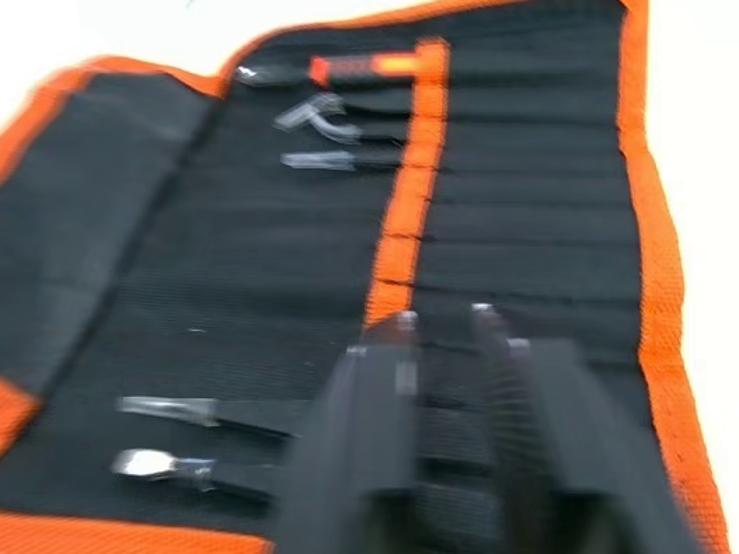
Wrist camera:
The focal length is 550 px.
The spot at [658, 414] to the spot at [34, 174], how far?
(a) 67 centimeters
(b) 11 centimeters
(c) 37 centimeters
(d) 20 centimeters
d

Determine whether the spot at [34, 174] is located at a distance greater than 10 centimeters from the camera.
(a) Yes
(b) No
a

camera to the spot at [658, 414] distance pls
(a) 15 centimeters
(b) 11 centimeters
b

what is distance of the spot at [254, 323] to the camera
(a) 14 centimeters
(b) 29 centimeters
a

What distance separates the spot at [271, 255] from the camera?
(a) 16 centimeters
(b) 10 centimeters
a

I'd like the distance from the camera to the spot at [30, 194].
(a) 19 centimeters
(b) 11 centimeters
a

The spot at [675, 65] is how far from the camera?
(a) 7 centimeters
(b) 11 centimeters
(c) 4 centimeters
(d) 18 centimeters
d

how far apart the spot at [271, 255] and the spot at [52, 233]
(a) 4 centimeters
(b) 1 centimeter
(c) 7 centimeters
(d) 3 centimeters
c

